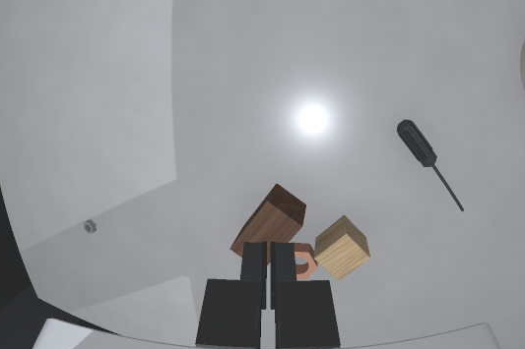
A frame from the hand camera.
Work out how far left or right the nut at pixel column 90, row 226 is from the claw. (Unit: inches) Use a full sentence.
With respect to the gripper tips, the lateral displacement of the nut at pixel column 90, row 226 is 9.1in to the left.
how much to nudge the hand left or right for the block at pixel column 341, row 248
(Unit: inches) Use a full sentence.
The side offset from the fingertips to the block at pixel column 341, row 248 works out to 2.3in to the right.
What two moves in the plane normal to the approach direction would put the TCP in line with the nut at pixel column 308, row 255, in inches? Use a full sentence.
The horizontal and vertical correction to target the nut at pixel column 308, row 255 is 1.4in to the right and 4.4in down.
